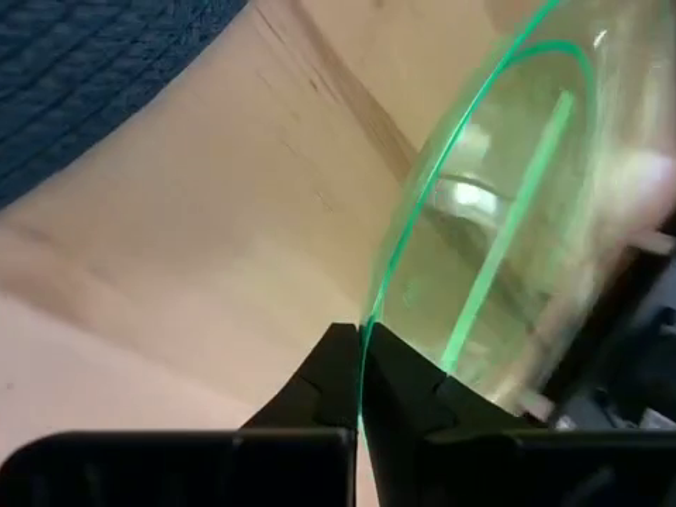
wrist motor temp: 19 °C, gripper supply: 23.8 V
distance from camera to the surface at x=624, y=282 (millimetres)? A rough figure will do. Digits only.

259

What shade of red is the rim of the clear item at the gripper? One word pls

Green

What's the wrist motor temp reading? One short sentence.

The wrist motor temp is 19 °C.

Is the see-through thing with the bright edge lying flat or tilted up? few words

Tilted up on its edge

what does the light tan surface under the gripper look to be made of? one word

Wood

